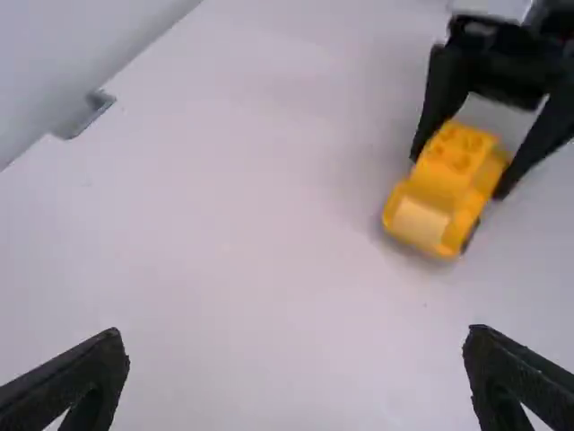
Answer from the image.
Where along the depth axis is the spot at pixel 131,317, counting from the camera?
23.4cm, roughly.
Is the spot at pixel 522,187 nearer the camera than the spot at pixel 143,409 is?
no
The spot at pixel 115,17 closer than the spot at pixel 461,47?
no
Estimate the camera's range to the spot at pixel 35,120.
Roughly 34.2cm from the viewpoint.
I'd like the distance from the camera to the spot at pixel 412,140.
Close to 31.2cm.
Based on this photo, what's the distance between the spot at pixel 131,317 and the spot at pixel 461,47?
Close to 28.7cm.
